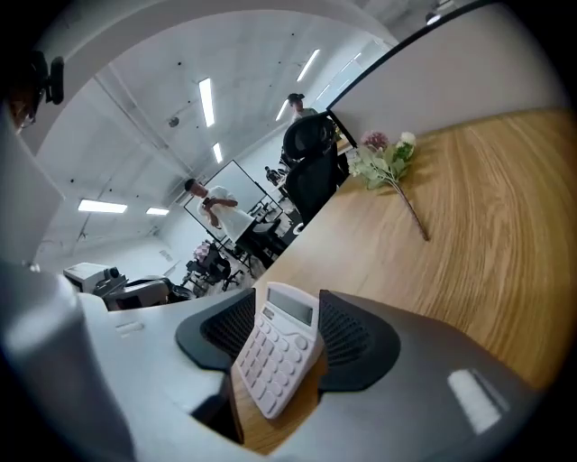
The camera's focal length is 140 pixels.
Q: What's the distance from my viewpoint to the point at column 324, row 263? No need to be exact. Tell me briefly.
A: 23 centimeters, roughly.
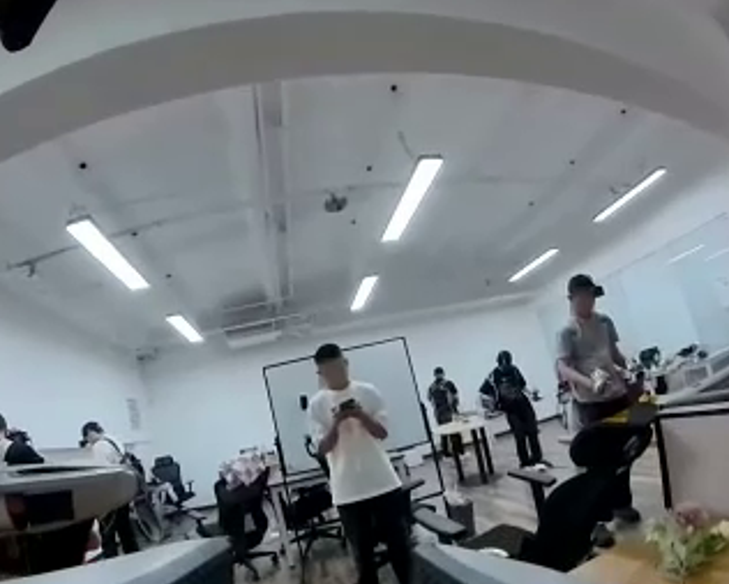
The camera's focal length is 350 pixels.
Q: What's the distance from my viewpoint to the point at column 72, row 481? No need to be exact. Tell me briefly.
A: 15 centimeters, roughly.
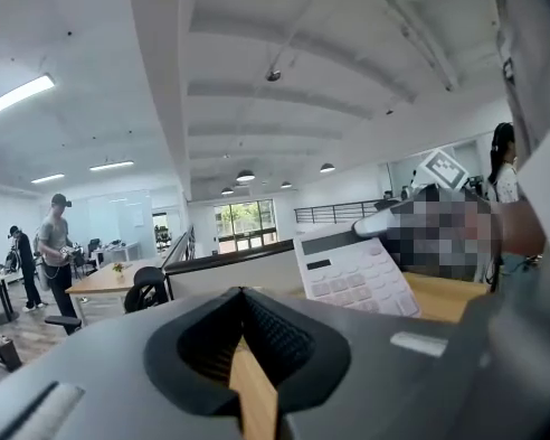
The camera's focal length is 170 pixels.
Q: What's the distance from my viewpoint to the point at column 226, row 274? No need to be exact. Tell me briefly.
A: 79 centimeters, roughly.
